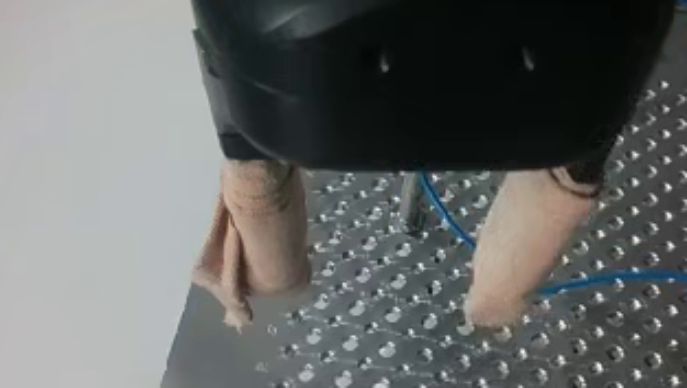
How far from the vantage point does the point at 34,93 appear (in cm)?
43.4

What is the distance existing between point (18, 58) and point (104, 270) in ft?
0.557

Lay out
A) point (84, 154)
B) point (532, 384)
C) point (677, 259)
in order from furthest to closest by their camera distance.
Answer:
point (84, 154), point (677, 259), point (532, 384)

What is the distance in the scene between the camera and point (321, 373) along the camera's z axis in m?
0.345

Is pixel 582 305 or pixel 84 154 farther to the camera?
pixel 84 154

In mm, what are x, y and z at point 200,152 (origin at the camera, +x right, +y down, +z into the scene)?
(-87, -25, 413)

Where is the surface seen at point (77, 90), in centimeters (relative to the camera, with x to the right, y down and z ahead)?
(-16.9, -6.5, 43.6)

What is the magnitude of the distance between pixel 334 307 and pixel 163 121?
0.164 metres

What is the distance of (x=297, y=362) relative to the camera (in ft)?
1.142

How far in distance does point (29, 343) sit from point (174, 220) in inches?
3.92

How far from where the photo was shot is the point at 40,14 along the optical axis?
465 millimetres

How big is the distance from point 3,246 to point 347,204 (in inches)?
7.73

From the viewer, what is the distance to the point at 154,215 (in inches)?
15.38

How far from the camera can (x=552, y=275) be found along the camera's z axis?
373mm

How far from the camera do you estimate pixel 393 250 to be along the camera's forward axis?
14.98 inches

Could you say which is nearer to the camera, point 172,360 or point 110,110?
point 172,360

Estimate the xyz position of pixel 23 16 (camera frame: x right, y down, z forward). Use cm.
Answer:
(-21.6, -11.9, 46.5)

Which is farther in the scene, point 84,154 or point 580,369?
point 84,154

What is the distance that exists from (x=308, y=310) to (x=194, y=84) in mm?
172

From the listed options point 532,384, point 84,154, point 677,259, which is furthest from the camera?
point 84,154

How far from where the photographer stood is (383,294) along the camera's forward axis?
0.369 m

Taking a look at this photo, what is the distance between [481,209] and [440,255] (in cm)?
3.9

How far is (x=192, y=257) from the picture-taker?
1.240 ft
